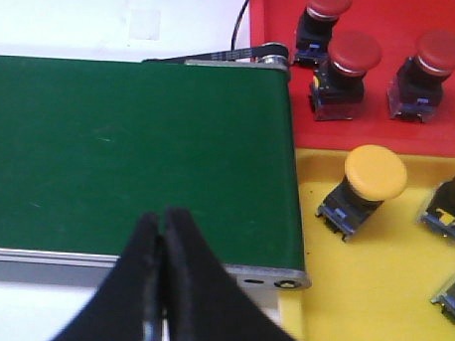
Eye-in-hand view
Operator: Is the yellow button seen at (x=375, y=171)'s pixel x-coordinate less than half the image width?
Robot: no
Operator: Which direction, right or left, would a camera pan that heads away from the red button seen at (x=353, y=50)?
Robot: left
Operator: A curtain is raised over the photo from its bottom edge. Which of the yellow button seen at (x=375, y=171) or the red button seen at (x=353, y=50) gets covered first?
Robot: the yellow button
